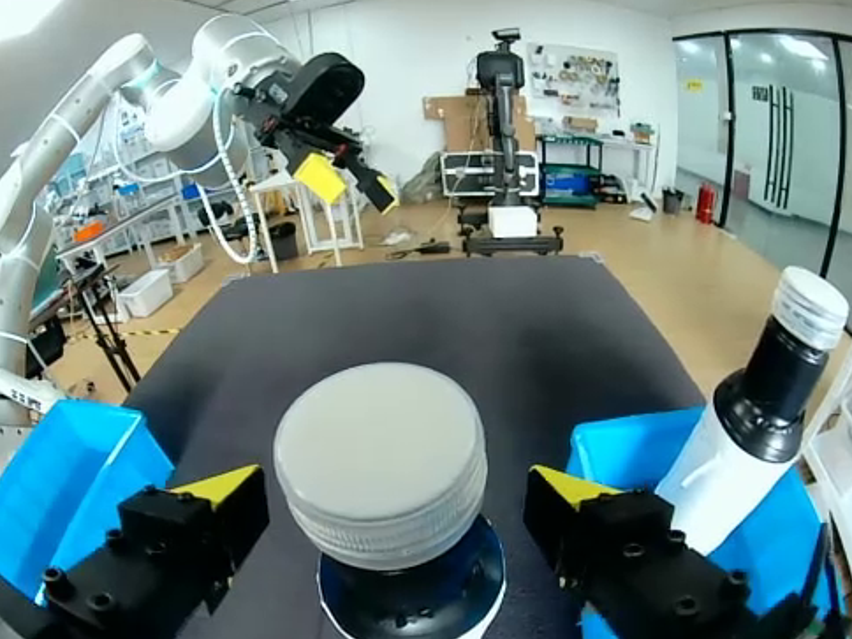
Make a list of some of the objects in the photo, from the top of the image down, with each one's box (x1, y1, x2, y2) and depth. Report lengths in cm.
white pegboard: [526, 44, 620, 120], 315.6 cm
blue plastic bin: [546, 171, 590, 194], 344.2 cm
red fire extinguisher: [695, 183, 716, 224], 287.6 cm
black trash can: [662, 188, 685, 215], 318.0 cm
black trash can: [269, 222, 299, 261], 264.2 cm
white storage box: [160, 243, 204, 285], 269.6 cm
white storage box: [118, 269, 173, 317], 225.2 cm

